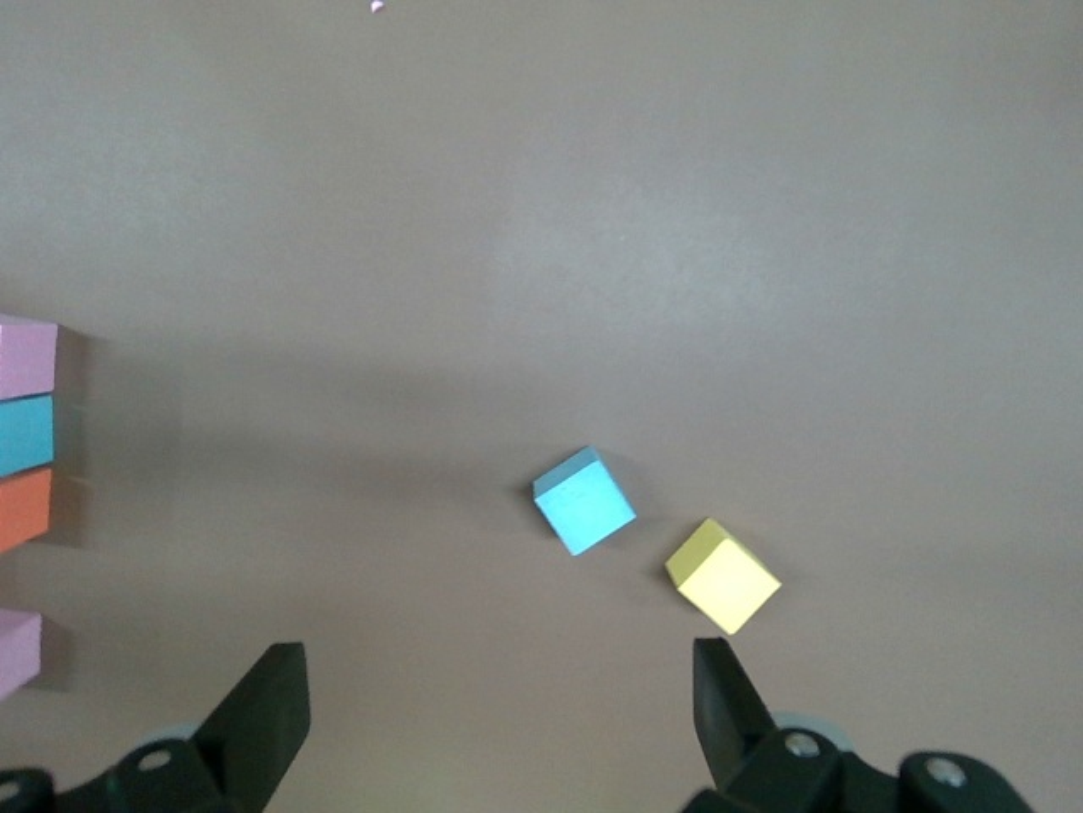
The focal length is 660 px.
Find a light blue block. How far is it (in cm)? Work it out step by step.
Location: (581, 498)
Endpoints: (559, 466), (604, 536)
Apparent size = √((604 - 559)² + (536 - 466)²) = 83 px
Actual size ≈ 6.8 cm
Distance = focal length × actual size / apparent size = 660 × 6.8 / 83 = 54.1 cm
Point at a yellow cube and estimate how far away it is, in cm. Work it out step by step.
Location: (716, 575)
Endpoints: (684, 542), (755, 610)
Apparent size = √((755 - 684)² + (610 - 542)²) = 98 px
Actual size ≈ 8.1 cm
Distance = focal length × actual size / apparent size = 660 × 8.1 / 98 = 54.6 cm
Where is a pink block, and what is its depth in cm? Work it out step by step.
Location: (27, 342)
Endpoints: (28, 319), (28, 395)
Apparent size = 395 - 319 = 76 px
Actual size ≈ 6.3 cm
Distance = focal length × actual size / apparent size = 660 × 6.3 / 76 = 54.7 cm
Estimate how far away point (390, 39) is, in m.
0.53
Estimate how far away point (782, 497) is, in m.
0.59
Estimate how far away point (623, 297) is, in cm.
56.5
